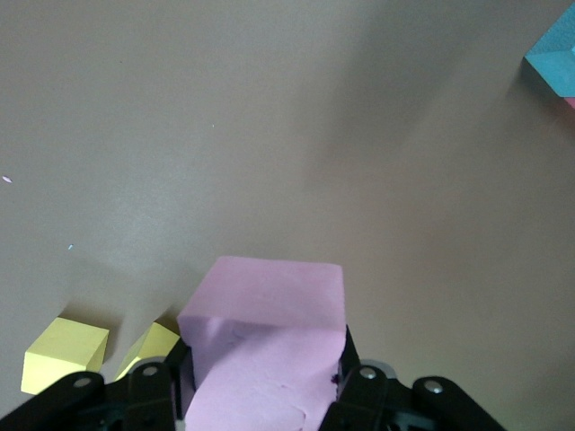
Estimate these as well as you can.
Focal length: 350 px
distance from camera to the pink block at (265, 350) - 12.4 cm.
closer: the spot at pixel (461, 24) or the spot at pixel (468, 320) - The spot at pixel (461, 24).
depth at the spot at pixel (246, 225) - 38.9 cm.
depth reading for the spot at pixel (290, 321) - 12.4 cm.
